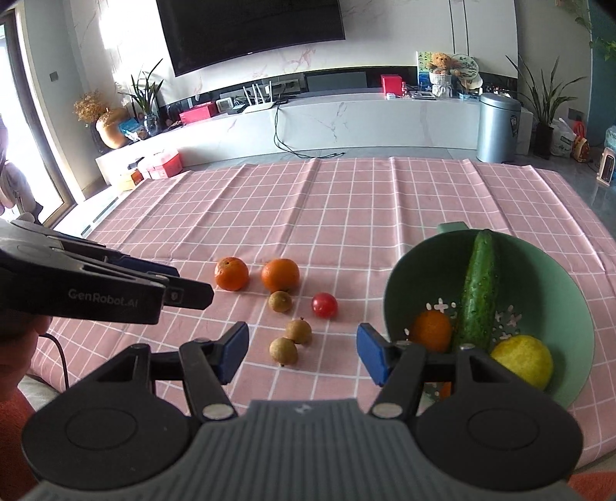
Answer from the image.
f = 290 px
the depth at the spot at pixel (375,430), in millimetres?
49 millimetres

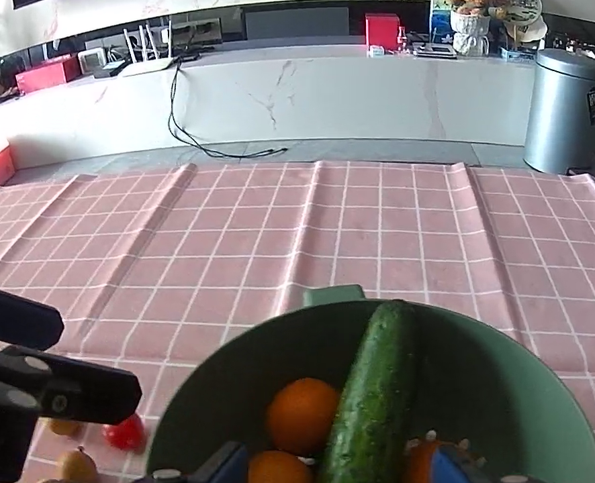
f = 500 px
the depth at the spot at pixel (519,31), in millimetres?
1611 millimetres

